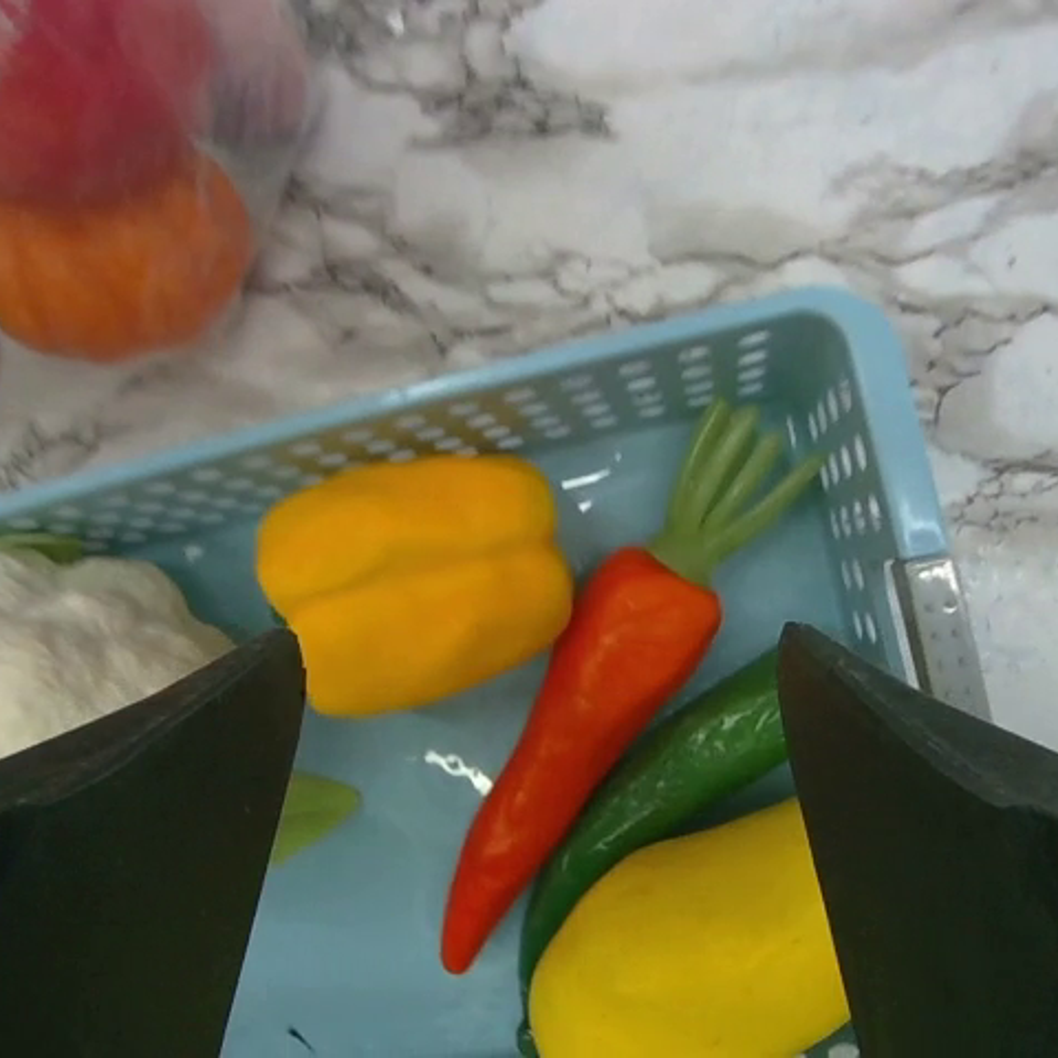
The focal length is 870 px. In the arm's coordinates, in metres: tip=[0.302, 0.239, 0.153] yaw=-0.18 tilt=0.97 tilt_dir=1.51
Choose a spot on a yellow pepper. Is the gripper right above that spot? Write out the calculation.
Yellow pepper: at (417, 574)
Going straight down, the gripper lands at: (610, 632)
Gap right in the image ≈ -0.047 m
Gap up in the image ≈ 0.016 m
Image right, in the arm's axes = (cos(yaw), sin(yaw)) = (cos(-0.18), sin(-0.18)) = (0.984, -0.179)
Image up, in the arm's axes = (-sin(yaw), cos(yaw)) = (0.179, 0.984)
Move = gap right · image right + gap up · image up = -0.047 · (0.984, -0.179) + 0.016 · (0.179, 0.984) = (-0.043, 0.024) m
Target = tip + move = (0.302, 0.239) + (-0.043, 0.024) = (0.259, 0.263) m
Length of the move = √((-0.043)² + 0.024²) = 0.049 m
Lined up (within 0.02 m)? 0.049 ≥ 0.02, so no
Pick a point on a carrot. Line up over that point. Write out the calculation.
Carrot: at (646, 616)
Going straight down, the gripper lands at: (610, 632)
Gap right in the image ≈ 0.010 m
Gap up in the image ≈ 0.004 m
Image right, in the arm's axes = (cos(yaw), sin(yaw)) = (cos(-0.18), sin(-0.18)) = (0.984, -0.179)
Image up, in the arm's axes = (-sin(yaw), cos(yaw)) = (0.179, 0.984)
Move = gap right · image right + gap up · image up = 0.010 · (0.984, -0.179) + 0.004 · (0.179, 0.984) = (0.011, 0.002) m
Target = tip + move = (0.302, 0.239) + (0.011, 0.002) = (0.313, 0.241) m
Length of the move = √(0.011² + 0.002²) = 0.011 m
Lined up before moving (within 0.02 m)? 0.011 < 0.02, so yes
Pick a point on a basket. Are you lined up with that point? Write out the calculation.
Basket: at (342, 975)
Going straight down, the gripper lands at: (610, 632)
Gap right in the image ≈ -0.100 m
Gap up in the image ≈ -0.117 m
Image right, in the arm's axes = (cos(yaw), sin(yaw)) = (cos(-0.18), sin(-0.18)) = (0.984, -0.179)
Image up, in the arm's axes = (-sin(yaw), cos(yaw)) = (0.179, 0.984)
Move = gap right · image right + gap up · image up = -0.100 · (0.984, -0.179) + (-0.117) · (0.179, 0.984) = (-0.119, -0.097) m
Target = tip + move = (0.302, 0.239) + (-0.119, -0.097) = (0.183, 0.142) m
Length of the move = √((-0.119)² + (-0.097)²) = 0.154 m
Lined up (within 0.02 m)? 0.154 ≥ 0.02, so no
